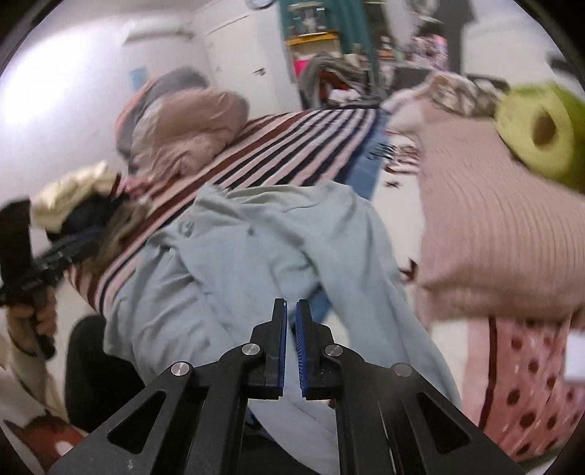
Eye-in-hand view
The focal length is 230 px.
(1) Seen from the camera, which is farther off, point [400, 311] or point [303, 137]?
Solution: I think point [303, 137].
(2) Seen from the camera, which is farther off, point [480, 255] or point [317, 292]?
Solution: I think point [317, 292].
(3) Seen from the camera, which is farther off, point [349, 204] or point [427, 269]?
Solution: I think point [349, 204].
(4) Compute the norm of the vector from point [480, 255] to point [135, 107]. [meters]
Solution: The distance is about 1.217 metres.
(5) Estimate how far from the lens point [135, 107] is. [meters]
Solution: It's roughly 0.698 metres from the lens.
